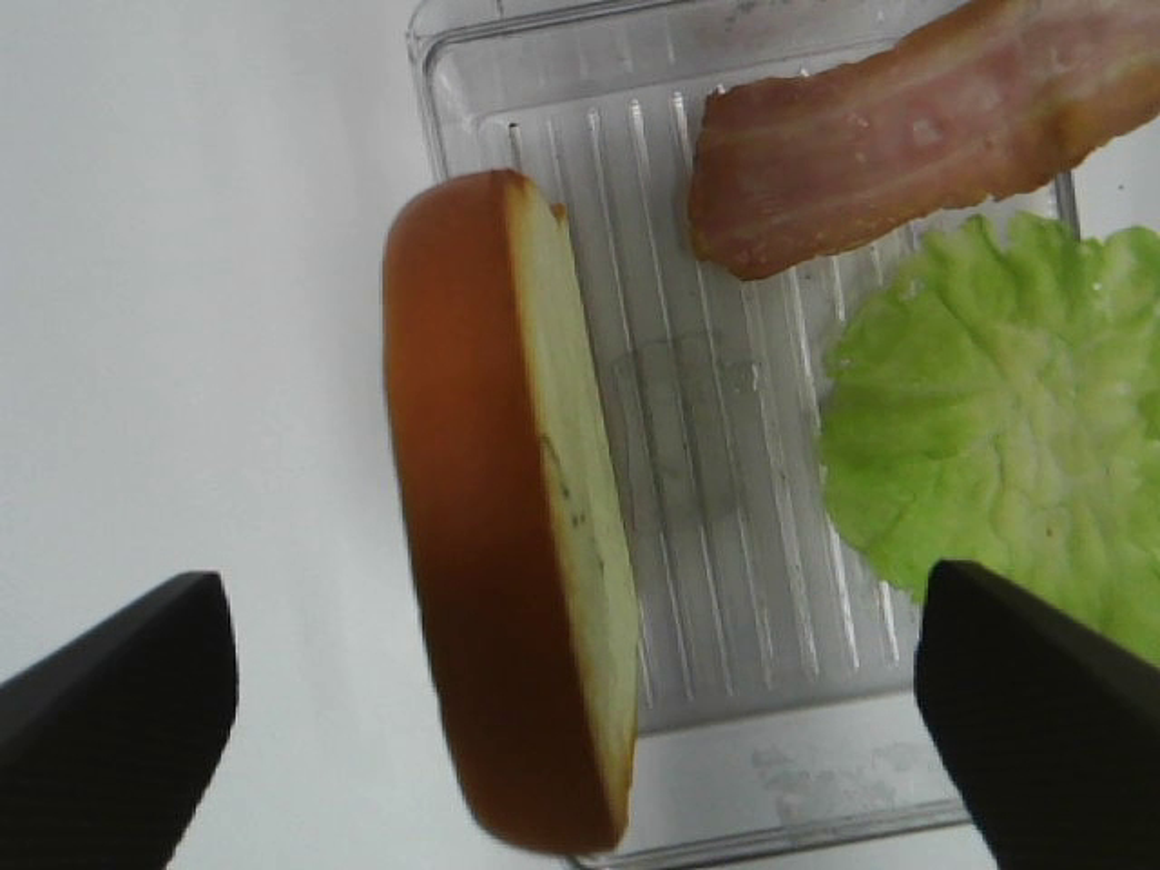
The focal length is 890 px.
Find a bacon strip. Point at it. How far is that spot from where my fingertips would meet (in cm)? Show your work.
Where the fingertips would meet: at (575, 630), depth: about 12.1 cm
Bacon strip: at (1001, 91), depth: about 19.9 cm
Forward = object depth - fingertip depth = 19.9 - 12.1 = 7.8 cm
Right of the fingertips: about 9.4 cm
Down from the fingertips: about -9.9 cm
Distance = sqrt(forward^2 + right^2 + down^2) = sqrt(7.8^2 + 9.4^2 + (-9.9)^2) = 15.7 cm
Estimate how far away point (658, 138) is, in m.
0.237
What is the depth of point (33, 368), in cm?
23.9
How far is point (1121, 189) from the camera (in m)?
0.239
